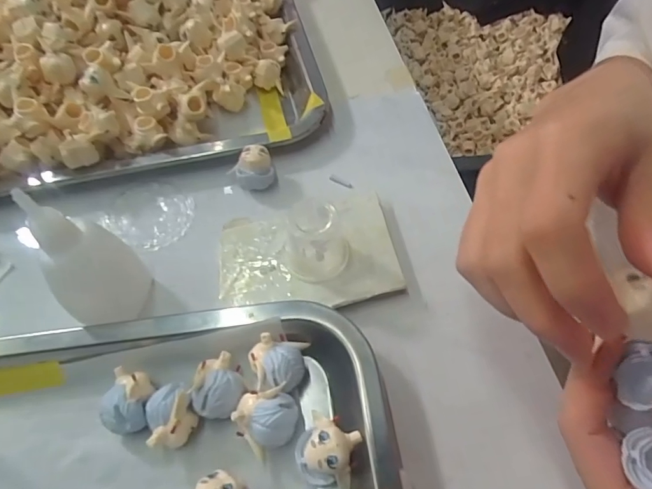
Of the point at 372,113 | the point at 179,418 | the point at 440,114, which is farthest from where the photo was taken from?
the point at 440,114

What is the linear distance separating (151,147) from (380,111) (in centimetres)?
16.5

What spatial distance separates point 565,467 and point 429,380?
71 millimetres

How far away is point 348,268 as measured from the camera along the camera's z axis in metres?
0.251

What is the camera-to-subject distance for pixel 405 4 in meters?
0.698

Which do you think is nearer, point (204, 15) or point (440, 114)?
point (204, 15)

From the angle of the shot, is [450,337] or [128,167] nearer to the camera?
[450,337]

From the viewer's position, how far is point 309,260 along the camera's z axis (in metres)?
0.235

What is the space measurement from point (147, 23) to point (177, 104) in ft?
0.238

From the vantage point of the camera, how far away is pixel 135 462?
0.676 ft

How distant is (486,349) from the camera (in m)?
0.234

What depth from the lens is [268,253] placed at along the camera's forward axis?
0.258 meters

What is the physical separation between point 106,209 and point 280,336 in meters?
0.154

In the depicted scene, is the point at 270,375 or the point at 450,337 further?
the point at 450,337

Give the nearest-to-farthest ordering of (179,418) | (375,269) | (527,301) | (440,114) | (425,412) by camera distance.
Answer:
(527,301) < (179,418) < (425,412) < (375,269) < (440,114)

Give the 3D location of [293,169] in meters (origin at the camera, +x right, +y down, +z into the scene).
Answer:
(-0.022, -0.052, 0.304)

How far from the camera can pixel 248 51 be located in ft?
1.109

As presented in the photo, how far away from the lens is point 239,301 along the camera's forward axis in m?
0.242

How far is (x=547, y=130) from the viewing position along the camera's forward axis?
0.154 metres

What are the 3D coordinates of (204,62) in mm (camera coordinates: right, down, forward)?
(-87, -130, 315)

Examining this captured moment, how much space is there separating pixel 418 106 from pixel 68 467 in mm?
308

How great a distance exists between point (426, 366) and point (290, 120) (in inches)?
7.84

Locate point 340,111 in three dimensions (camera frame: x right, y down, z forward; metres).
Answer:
(0.011, -0.099, 0.329)
